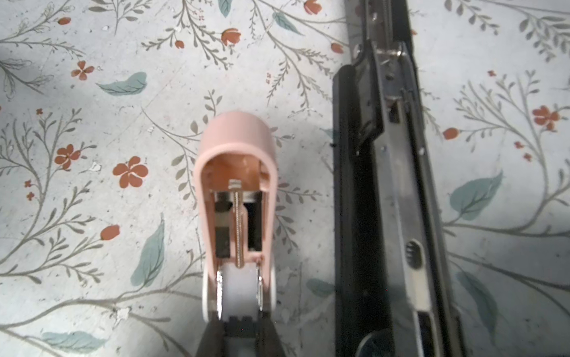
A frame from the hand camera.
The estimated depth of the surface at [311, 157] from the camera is 14 centimetres.
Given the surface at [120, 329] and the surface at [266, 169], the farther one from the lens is the surface at [120, 329].
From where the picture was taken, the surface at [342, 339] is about 12 centimetres away.
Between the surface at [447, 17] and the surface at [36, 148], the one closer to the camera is the surface at [36, 148].
